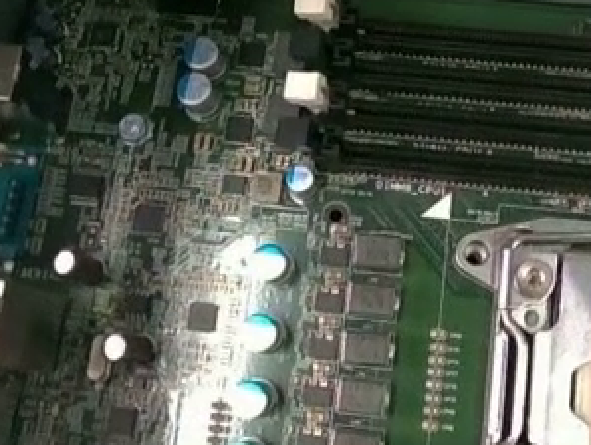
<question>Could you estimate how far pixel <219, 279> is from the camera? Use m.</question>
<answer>0.180 meters or so.</answer>
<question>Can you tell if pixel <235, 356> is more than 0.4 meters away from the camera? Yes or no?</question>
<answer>no</answer>
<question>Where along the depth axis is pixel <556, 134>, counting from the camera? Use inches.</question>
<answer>6.8 inches.</answer>
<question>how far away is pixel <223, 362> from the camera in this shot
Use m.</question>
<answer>0.176 meters or so.</answer>
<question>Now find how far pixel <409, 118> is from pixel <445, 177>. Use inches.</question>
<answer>~0.6 inches</answer>
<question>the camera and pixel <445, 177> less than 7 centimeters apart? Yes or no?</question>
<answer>no</answer>
